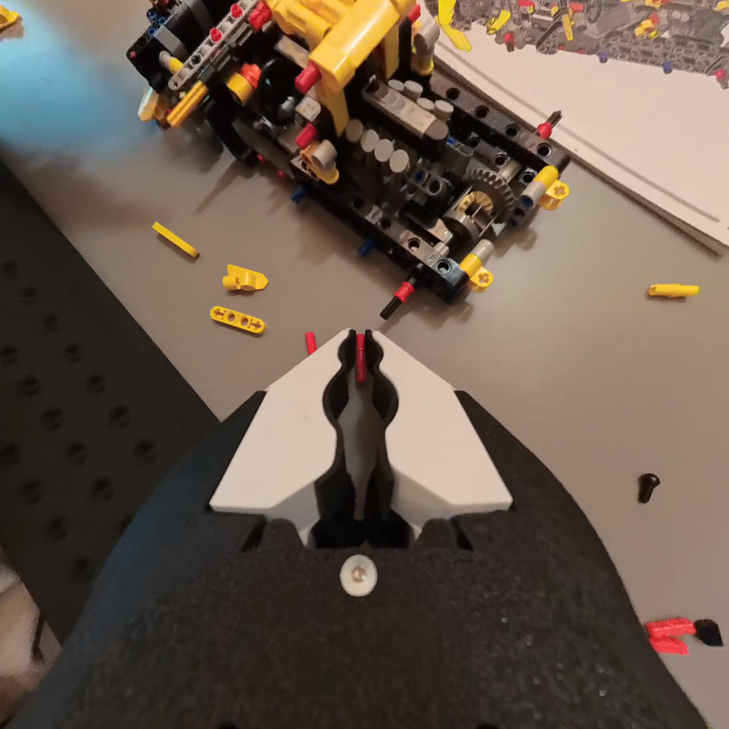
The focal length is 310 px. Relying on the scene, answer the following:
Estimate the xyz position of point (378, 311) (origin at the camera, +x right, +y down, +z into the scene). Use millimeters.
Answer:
(7, -27, 156)

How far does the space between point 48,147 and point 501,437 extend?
0.309 m

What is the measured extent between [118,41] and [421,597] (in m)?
0.337

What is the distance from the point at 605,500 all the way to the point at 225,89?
0.256 meters

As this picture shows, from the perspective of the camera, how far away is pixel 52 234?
17.7 cm

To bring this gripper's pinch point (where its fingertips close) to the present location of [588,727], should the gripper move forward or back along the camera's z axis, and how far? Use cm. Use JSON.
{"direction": "back", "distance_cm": 11.6}

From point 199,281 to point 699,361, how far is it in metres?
0.246

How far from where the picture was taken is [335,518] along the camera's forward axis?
0.145 meters

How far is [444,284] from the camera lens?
0.438 ft

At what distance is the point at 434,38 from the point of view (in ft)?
0.409

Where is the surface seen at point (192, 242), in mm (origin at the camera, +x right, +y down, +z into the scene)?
(-98, -70, 175)

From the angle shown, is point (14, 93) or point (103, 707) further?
point (14, 93)

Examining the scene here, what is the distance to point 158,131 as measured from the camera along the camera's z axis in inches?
7.39

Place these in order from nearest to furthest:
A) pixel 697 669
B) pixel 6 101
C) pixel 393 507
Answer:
pixel 393 507 → pixel 697 669 → pixel 6 101

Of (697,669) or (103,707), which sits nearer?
(103,707)

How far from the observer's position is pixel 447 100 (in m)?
0.137

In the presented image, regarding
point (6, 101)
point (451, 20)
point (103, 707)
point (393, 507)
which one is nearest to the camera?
point (103, 707)

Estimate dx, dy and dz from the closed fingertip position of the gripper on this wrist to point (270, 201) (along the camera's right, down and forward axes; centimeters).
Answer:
(-5.2, -7.7, 2.0)

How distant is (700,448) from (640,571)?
58 mm

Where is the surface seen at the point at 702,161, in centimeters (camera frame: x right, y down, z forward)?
(15.8, -9.5, 14.3)

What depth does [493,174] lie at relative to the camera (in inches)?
5.02

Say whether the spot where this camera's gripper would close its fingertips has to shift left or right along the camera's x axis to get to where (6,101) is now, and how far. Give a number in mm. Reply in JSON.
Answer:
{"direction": "left", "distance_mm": 240}

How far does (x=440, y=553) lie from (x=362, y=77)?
0.530ft

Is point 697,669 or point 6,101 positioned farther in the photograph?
point 6,101

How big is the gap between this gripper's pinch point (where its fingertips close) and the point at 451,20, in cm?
17.9

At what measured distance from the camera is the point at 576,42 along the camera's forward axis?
0.158 meters

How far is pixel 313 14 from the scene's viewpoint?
105mm
